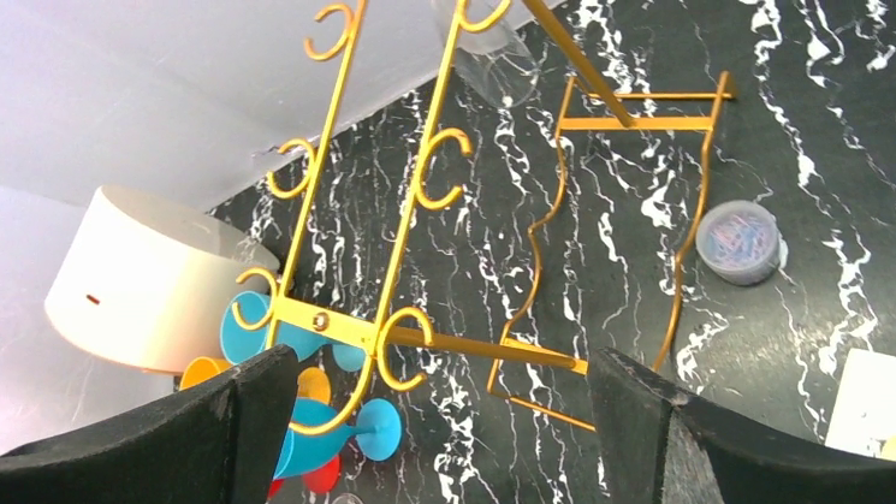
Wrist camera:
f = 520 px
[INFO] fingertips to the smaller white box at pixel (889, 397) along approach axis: 8.8 centimeters
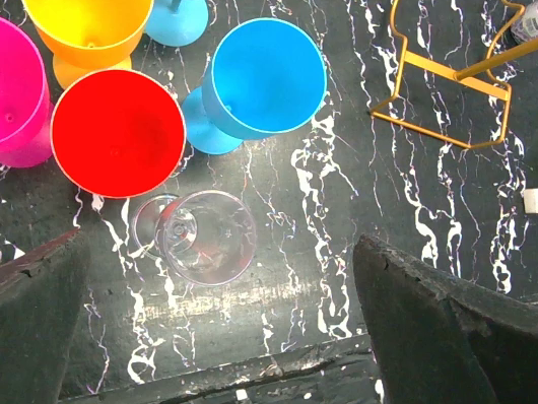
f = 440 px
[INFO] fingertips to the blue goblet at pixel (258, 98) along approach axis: 23.0 centimeters
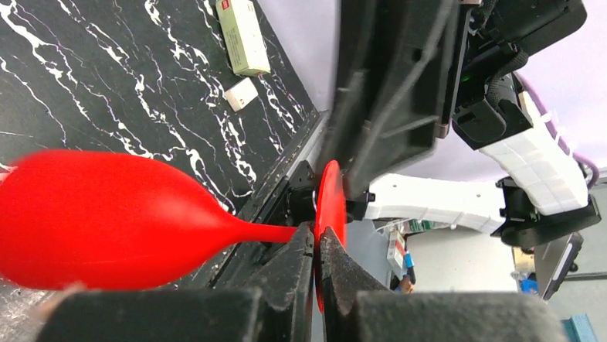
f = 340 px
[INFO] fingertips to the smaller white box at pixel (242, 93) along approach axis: 35.0 centimeters
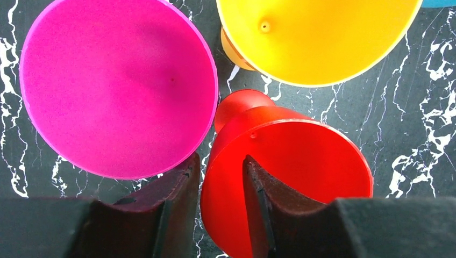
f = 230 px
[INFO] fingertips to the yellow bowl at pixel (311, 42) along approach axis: 6.0 centimeters
